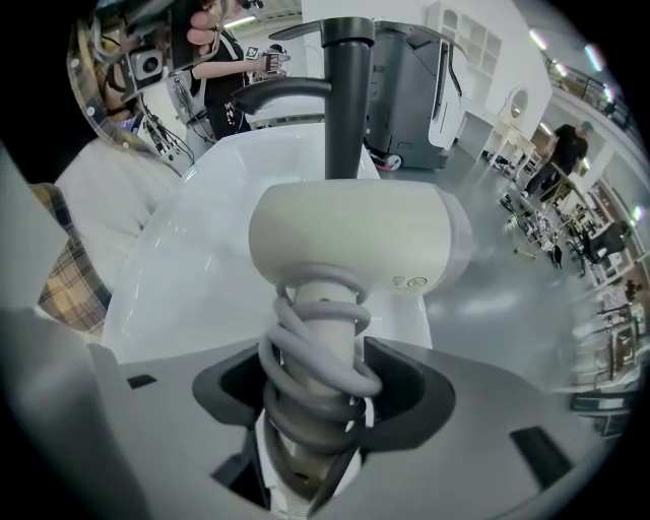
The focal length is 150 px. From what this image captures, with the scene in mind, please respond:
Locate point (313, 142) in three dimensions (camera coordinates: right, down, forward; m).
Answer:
(-0.022, -0.289, 0.313)

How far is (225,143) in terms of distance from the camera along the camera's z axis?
32.5 centimetres

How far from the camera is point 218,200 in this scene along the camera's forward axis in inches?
11.98

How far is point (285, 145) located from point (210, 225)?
0.263 m

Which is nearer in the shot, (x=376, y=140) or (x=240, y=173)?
(x=240, y=173)

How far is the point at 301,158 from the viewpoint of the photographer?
0.339 meters

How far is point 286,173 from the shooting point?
361 millimetres

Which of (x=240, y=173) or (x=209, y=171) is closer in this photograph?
(x=209, y=171)

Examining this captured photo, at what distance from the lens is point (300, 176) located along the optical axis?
1.176 ft

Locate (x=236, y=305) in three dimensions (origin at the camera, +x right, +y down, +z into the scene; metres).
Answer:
(-0.140, 0.070, 0.225)

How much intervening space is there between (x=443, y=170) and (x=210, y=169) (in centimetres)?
165.5

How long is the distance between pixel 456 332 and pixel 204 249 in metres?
0.882

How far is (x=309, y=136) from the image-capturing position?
0.316m

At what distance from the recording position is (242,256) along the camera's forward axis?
27.0 centimetres

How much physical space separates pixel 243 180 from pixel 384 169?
988 millimetres

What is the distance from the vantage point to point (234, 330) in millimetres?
203

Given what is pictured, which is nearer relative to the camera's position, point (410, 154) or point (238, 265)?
point (238, 265)
